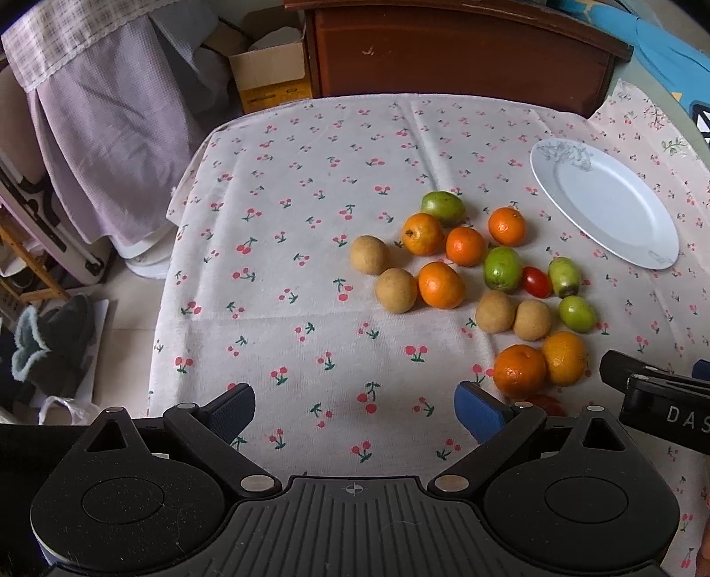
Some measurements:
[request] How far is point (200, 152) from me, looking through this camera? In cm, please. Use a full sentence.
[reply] The range from the camera to point (200, 152) is 37 cm.
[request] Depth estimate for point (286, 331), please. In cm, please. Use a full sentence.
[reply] Along the camera's viewing axis, point (286, 331) is 21 cm out.
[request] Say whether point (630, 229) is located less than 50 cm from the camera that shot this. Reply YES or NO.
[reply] YES
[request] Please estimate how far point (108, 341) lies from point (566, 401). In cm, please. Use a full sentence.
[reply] Going straight from point (108, 341) to point (566, 401) covers 79 cm.
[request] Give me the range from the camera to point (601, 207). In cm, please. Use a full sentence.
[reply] The range from the camera to point (601, 207) is 27 cm.
